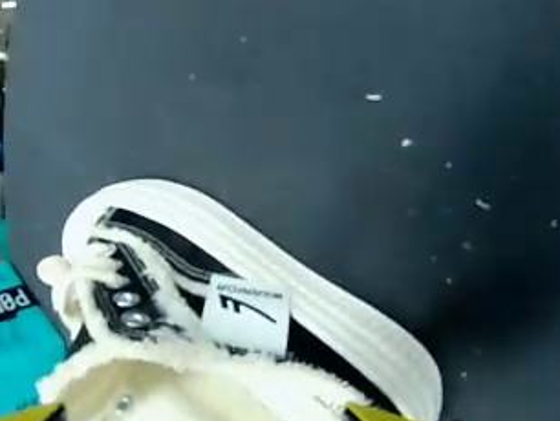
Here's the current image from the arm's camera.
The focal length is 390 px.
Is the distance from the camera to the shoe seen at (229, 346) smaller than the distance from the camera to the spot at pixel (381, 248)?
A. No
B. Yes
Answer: B
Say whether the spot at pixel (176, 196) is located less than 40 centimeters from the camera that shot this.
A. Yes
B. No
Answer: A
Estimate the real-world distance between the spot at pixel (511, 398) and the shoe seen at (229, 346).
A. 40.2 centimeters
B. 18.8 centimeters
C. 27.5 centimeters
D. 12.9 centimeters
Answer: D
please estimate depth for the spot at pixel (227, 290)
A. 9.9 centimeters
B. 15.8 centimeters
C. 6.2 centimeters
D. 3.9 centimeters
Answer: B
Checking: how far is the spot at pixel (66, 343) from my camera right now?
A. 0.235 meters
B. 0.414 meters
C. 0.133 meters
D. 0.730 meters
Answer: B
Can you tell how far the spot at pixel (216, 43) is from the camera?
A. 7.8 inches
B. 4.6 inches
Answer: A
